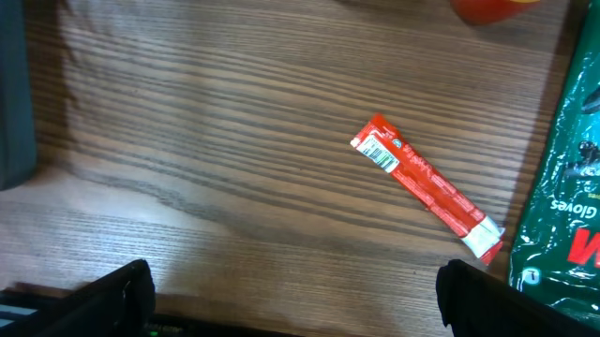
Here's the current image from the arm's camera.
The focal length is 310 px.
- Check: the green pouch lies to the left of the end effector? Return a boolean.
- false
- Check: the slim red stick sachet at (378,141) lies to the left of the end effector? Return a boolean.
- false
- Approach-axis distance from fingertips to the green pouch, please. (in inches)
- Looks like 4.7 in.
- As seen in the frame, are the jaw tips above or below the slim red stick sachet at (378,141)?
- In the frame, the jaw tips are below the slim red stick sachet at (378,141).
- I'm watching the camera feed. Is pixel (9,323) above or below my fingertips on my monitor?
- Pixel (9,323) appears below the fingertips in the picture.
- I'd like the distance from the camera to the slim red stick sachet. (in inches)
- Around 9.6 in.
